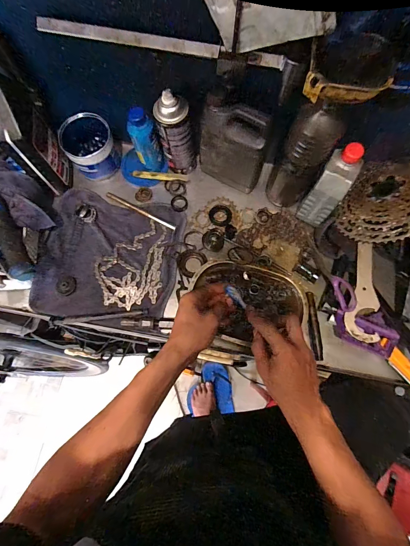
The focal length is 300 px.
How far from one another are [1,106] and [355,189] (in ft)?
2.10

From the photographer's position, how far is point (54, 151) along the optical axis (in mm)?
587

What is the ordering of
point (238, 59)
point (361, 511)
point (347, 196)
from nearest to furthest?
point (361, 511) < point (238, 59) < point (347, 196)

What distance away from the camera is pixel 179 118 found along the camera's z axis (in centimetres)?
52.8

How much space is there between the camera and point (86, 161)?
0.60 meters

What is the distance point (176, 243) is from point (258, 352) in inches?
11.40

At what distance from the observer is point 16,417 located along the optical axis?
51.18 inches

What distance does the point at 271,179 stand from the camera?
2.069ft

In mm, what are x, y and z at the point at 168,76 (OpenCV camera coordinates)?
(-59, -318, 483)

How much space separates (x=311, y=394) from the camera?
0.40m

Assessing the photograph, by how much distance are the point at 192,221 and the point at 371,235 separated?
34.2cm

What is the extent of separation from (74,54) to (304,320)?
1.986ft

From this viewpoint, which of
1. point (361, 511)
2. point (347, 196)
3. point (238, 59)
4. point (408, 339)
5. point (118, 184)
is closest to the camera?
point (361, 511)

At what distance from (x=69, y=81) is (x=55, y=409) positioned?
1270mm

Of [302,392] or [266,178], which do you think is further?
[266,178]

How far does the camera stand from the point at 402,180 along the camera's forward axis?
0.53 meters

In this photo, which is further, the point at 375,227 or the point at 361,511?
the point at 375,227

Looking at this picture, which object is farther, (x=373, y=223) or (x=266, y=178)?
(x=266, y=178)

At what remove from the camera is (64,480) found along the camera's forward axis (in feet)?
1.10

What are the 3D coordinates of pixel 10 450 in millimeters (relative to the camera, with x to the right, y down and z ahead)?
(-819, 744, 1272)

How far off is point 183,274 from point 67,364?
2.789 feet

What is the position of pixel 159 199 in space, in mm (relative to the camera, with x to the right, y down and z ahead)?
(-100, -160, 652)

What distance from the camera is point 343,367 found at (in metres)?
0.55
